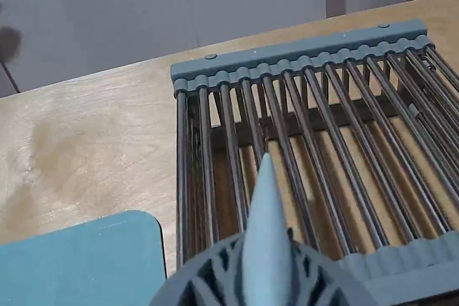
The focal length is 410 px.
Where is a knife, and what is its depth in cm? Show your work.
Pixel: (265, 250)
Opposite edges: (242, 249), (292, 248)
Size in the image = √((292 - 242)² + (249 - 248)²) = 50 px
Actual size ≈ 1.3 cm
Depth = focal length × actual size / size in the image = 410 × 1.3 / 50 = 10.7 cm
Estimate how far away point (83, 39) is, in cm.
161.0
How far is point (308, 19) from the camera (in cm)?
158.2
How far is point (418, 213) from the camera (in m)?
0.30
